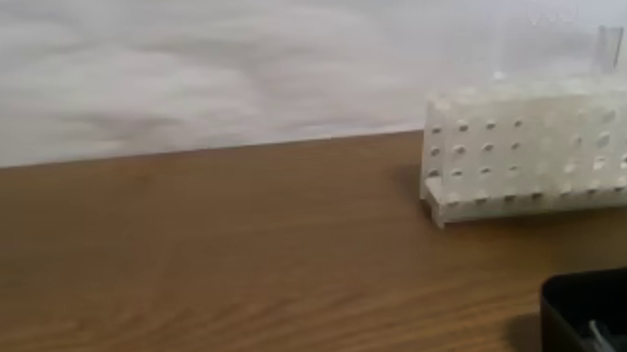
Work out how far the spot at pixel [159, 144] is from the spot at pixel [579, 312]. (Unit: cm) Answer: About 42.0 cm
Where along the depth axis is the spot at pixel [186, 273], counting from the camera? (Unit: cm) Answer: About 43.7 cm
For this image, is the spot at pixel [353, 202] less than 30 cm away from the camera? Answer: No
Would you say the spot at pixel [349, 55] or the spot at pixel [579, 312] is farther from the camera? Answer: The spot at pixel [349, 55]
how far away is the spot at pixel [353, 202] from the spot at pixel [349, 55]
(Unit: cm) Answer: About 16.6 cm
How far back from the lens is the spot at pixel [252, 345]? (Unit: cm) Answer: About 36.9 cm
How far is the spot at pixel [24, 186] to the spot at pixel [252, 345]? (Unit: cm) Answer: About 32.1 cm
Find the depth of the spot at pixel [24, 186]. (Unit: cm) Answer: About 56.7 cm
